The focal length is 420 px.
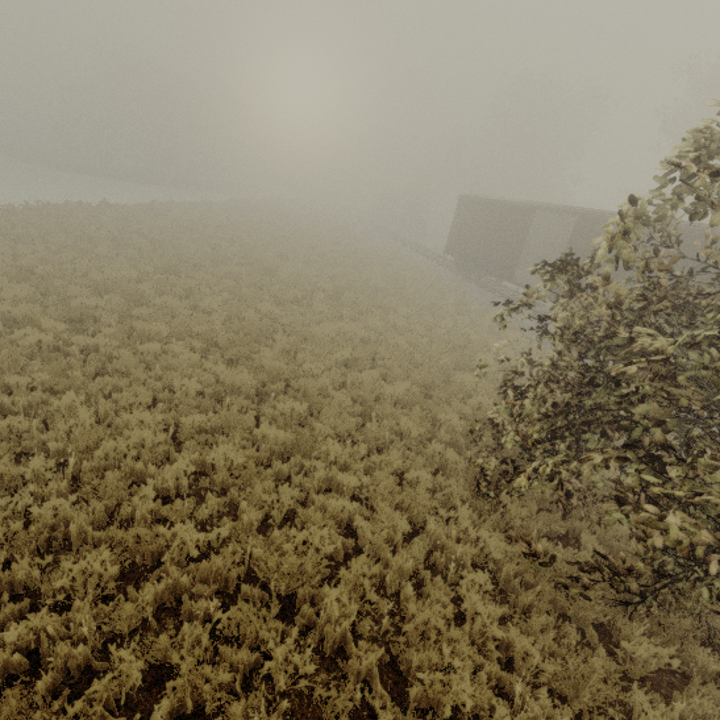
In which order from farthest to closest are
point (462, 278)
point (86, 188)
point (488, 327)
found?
point (86, 188)
point (462, 278)
point (488, 327)

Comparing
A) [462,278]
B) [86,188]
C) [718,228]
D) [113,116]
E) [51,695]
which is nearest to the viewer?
[51,695]

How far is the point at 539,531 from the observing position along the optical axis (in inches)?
281

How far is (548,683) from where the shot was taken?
197 inches

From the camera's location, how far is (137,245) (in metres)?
18.5

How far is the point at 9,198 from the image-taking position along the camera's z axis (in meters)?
26.3

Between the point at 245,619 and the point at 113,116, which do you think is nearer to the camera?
the point at 245,619

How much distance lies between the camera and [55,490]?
220 inches

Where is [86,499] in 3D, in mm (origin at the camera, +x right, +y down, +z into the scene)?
(-3782, 1919, 5661)

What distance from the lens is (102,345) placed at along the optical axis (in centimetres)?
936

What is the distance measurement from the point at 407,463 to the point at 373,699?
3.66 m

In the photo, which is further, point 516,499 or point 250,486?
point 516,499

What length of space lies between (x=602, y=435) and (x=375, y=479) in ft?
11.3

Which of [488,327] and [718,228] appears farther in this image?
[488,327]

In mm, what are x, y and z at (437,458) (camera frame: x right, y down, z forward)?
(1472, 1888, 8260)

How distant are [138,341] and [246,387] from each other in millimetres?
3259

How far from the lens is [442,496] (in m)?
6.87

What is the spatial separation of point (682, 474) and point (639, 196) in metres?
3.23

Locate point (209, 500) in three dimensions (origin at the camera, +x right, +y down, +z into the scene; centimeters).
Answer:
(-219, 204, 608)

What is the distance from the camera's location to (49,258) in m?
14.4

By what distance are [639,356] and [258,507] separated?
18.2 feet
